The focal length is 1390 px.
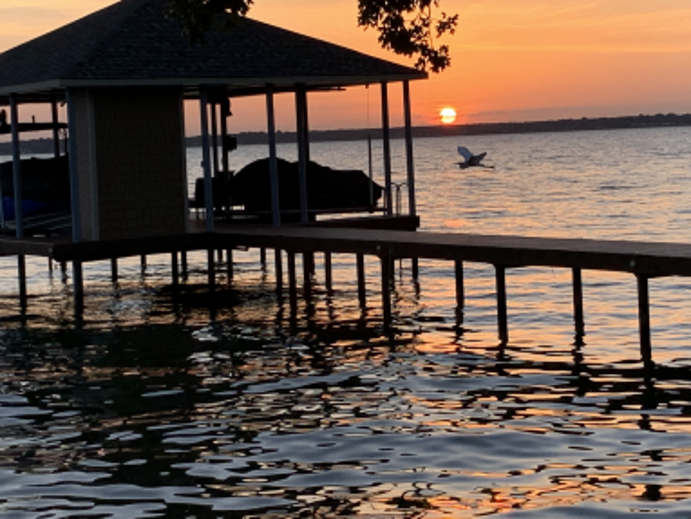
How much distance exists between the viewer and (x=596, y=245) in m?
19.2

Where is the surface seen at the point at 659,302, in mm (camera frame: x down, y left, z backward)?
(796, -5730, -25201)

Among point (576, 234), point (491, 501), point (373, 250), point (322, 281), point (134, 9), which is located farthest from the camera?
point (576, 234)

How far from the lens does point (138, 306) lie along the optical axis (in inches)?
1080

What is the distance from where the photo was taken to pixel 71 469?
42.2ft

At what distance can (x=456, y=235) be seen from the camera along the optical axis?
22523mm

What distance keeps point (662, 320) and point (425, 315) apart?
4072 millimetres

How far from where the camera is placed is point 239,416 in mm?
15136

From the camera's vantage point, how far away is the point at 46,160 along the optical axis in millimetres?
27940

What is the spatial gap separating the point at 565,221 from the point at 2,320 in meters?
29.0

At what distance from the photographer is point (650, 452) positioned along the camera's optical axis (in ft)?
40.6

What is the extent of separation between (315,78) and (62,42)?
16.8ft

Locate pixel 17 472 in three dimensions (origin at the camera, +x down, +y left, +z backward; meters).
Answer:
(1.93, 2.98, -12.82)

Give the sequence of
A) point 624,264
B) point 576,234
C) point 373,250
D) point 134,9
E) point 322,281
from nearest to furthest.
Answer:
1. point 624,264
2. point 373,250
3. point 134,9
4. point 322,281
5. point 576,234

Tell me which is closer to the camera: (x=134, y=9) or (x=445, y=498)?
(x=445, y=498)

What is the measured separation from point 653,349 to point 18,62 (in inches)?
551

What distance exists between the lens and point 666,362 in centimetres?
1807

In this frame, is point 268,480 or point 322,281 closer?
point 268,480

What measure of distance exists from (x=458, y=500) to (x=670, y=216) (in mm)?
43151

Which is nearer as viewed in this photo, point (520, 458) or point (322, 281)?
point (520, 458)

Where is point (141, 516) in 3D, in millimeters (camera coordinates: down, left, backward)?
(1997, 1580, -10963)

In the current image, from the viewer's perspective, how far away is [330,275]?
28989 millimetres

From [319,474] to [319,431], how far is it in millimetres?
2028
